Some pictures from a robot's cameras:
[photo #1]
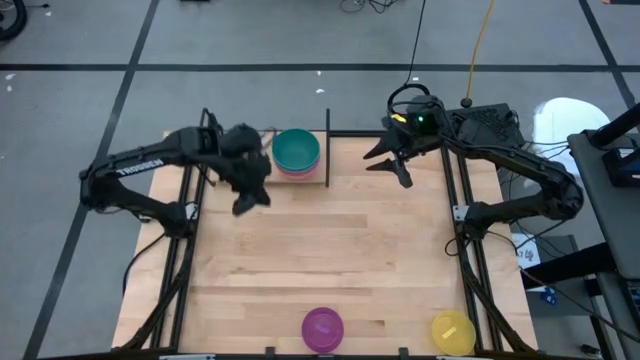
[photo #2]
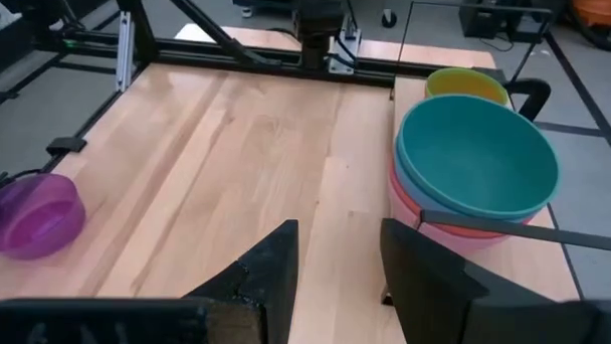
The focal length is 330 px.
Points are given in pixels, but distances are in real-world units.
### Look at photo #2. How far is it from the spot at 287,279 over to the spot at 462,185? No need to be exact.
around 33 cm

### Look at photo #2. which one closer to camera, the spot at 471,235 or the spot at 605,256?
the spot at 471,235

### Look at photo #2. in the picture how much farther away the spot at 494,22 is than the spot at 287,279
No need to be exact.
around 236 cm

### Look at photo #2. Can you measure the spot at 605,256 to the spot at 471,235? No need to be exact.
around 152 cm

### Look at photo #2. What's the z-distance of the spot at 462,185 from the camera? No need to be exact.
around 36 cm

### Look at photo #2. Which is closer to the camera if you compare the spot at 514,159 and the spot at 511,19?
the spot at 514,159

